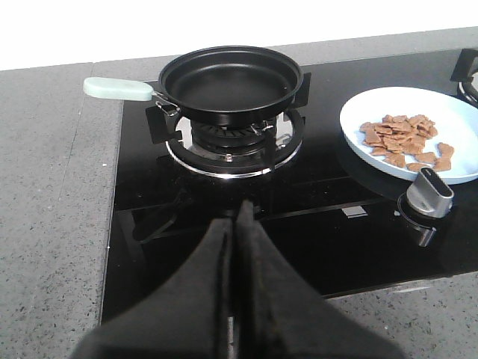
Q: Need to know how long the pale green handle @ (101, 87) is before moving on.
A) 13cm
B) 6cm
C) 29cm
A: B
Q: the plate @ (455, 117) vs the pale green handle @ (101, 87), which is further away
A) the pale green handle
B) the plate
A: B
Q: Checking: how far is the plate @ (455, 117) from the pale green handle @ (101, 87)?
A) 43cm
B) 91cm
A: A
